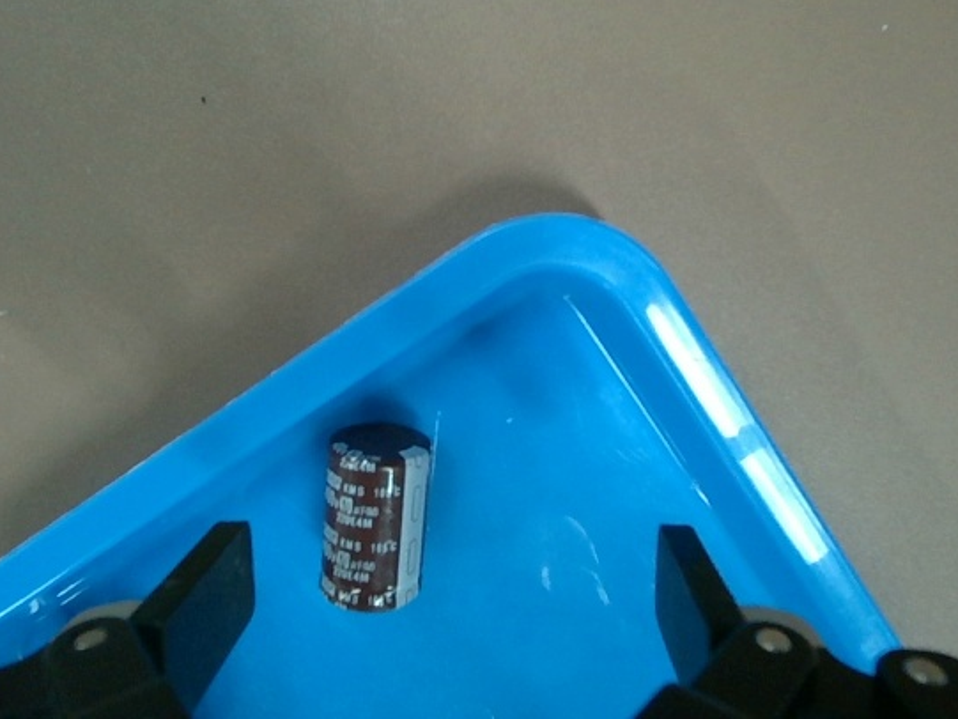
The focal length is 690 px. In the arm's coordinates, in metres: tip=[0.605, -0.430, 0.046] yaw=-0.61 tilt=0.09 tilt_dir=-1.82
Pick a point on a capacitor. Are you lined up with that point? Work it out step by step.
Capacitor: at (376, 461)
Spot straight below the gripper: (459, 475)
Error right in the picture ~ -0.021 m
Error up in the picture ~ 0.017 m
Picture right, in the arm's axes = (cos(yaw), sin(yaw)) = (cos(-0.61), sin(-0.61)) = (0.820, -0.573)
Picture up, in the arm's axes = (-sin(yaw), cos(yaw)) = (0.573, 0.820)
Move = error right * picture right + error up * picture up = -0.021 * (0.820, -0.573) + 0.017 * (0.573, 0.820) = (-0.007, 0.026) m
Goal = tip + move = (0.605, -0.430) + (-0.007, 0.026) = (0.598, -0.404) m
Distance to move = sqrt((-0.007)**2 + 0.026**2) = 0.027 m
Lined up (within 0.02 m)? 0.027 >= 0.02, so no
